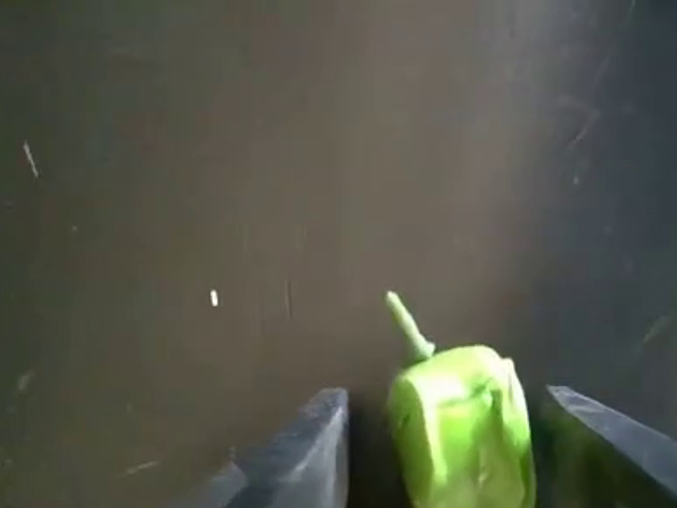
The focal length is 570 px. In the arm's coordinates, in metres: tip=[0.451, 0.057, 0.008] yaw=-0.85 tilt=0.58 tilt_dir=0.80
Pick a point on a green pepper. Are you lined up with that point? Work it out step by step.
Green pepper: at (455, 397)
Spot straight below the gripper: (455, 411)
Offset right in the picture ≈ 0.000 m
Offset up in the picture ≈ 0.001 m
Picture right, in the arm's axes = (cos(yaw), sin(yaw)) = (cos(-0.85), sin(-0.85)) = (0.660, -0.751)
Picture up, in the arm's axes = (-sin(yaw), cos(yaw)) = (0.751, 0.660)
Move = offset right * picture right + offset up * picture up = 0.000 * (0.660, -0.751) + 0.001 * (0.751, 0.660) = (0.001, 0.001) m
New position = tip + move = (0.451, 0.057) + (0.001, 0.001) = (0.452, 0.058) m
Distance to move = sqrt(0.001^2 + 0.001^2) = 0.001 m
Lined up (within 0.02 m)? 0.001 < 0.02, so yes
